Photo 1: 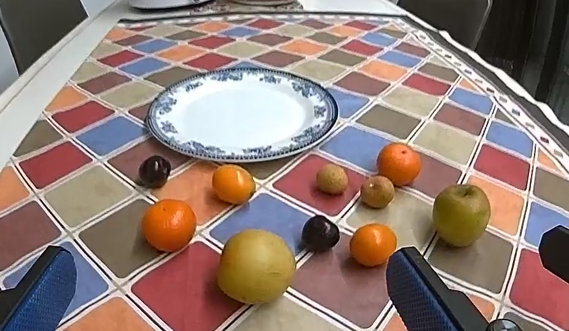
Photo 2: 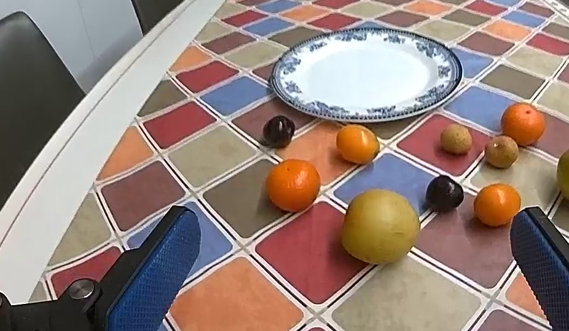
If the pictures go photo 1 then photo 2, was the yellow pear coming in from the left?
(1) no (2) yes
(2) yes
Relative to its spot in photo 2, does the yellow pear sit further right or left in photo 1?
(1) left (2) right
(1) left
